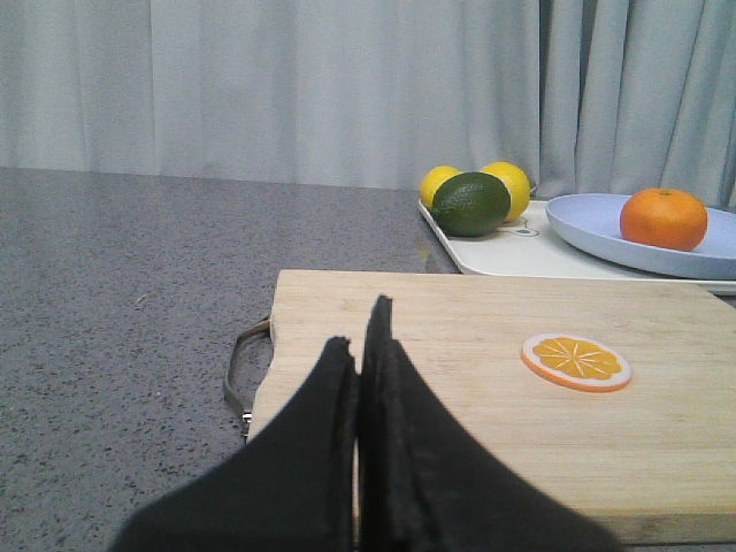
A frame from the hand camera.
Seen from the camera, pixel (147,326) lies at a depth of 36cm.
In camera coordinates, pixel (29,340) has a depth of 33cm.
Pixel (29,340) and pixel (558,339) sit about 31cm from each other.
The distance of pixel (265,476) from pixel (147,326) is about 32cm.
The distance of pixel (587,363) from pixel (293,337) is about 16cm.
